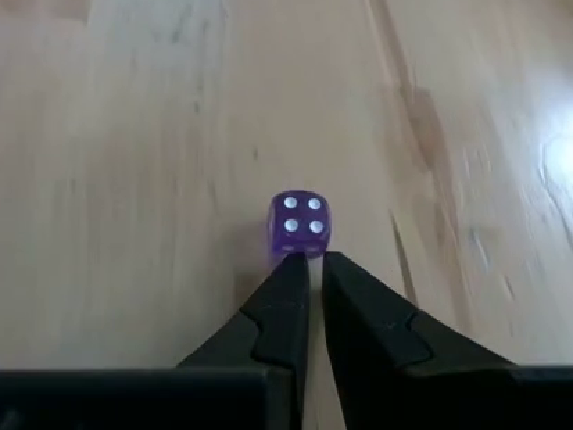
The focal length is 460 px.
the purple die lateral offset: 0.006 metres to the left
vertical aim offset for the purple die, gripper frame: 0.017 metres up
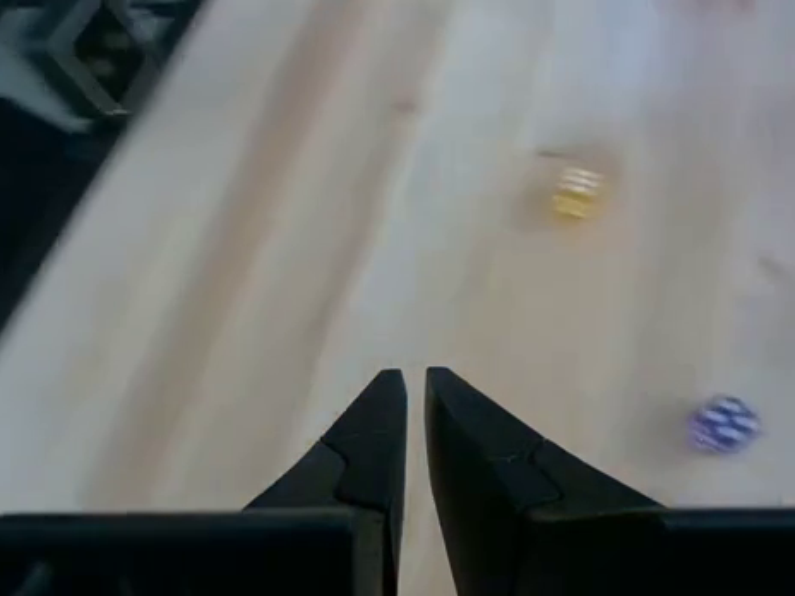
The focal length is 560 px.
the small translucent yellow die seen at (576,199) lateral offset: 0.069 metres to the right
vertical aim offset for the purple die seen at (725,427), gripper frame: 0.038 metres down
